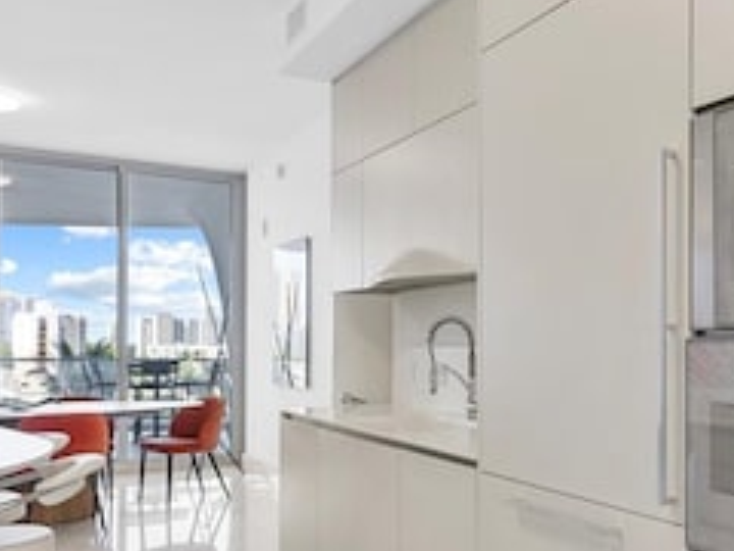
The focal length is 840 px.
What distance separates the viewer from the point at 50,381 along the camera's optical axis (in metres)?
8.60

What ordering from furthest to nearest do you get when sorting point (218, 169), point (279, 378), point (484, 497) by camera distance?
point (218, 169)
point (279, 378)
point (484, 497)

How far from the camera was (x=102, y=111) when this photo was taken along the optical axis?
7112 mm

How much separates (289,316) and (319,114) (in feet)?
5.52

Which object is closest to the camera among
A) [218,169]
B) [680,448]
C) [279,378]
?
[680,448]

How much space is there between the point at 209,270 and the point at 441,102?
19.4 feet

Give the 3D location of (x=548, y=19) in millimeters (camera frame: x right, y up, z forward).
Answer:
(498, 668, 2253)

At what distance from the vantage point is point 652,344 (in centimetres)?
174

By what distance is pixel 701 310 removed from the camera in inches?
64.0

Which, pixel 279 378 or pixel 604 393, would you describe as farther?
pixel 279 378

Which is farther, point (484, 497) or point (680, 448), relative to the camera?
point (484, 497)

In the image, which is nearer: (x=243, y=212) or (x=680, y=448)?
(x=680, y=448)

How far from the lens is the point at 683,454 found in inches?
64.8

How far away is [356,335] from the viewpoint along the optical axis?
4482 mm

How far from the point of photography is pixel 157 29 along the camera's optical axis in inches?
206

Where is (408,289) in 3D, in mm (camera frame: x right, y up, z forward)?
(239, -82, 4271)

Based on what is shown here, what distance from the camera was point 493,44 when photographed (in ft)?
8.30

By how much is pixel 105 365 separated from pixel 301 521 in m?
5.02

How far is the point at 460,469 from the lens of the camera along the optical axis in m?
2.58

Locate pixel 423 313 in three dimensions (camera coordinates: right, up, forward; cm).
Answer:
(31, -20, 420)

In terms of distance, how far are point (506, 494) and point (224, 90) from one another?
4.65 m

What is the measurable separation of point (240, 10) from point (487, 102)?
264 cm

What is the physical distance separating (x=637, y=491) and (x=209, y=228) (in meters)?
7.70
